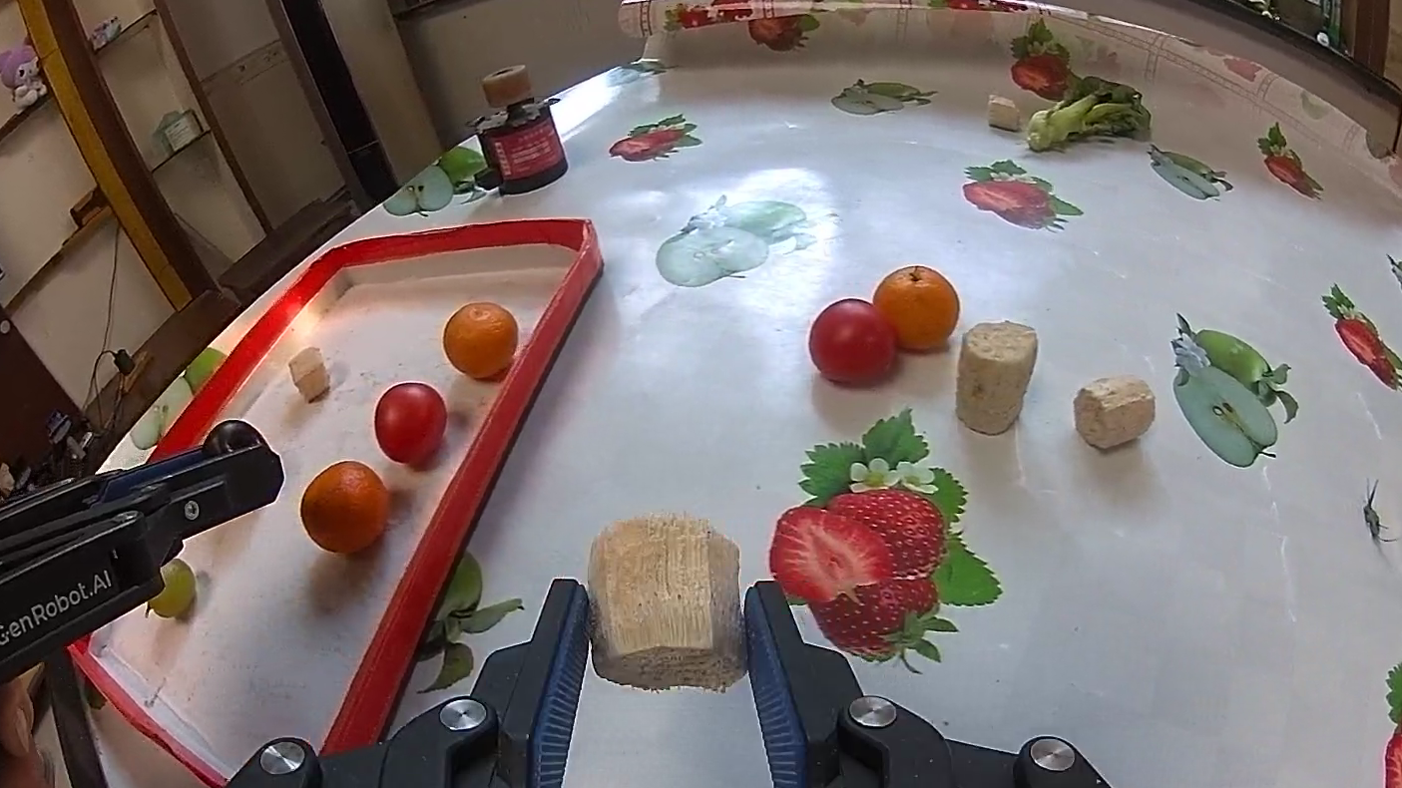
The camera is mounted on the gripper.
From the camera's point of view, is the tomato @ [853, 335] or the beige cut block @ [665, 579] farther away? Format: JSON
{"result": "tomato"}
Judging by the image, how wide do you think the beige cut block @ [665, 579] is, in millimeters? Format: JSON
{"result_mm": 28}
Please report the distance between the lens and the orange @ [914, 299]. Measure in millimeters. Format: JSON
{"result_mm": 218}
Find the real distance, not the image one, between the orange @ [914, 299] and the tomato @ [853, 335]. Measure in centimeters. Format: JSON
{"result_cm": 3}
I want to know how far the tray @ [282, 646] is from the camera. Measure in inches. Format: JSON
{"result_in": 8}
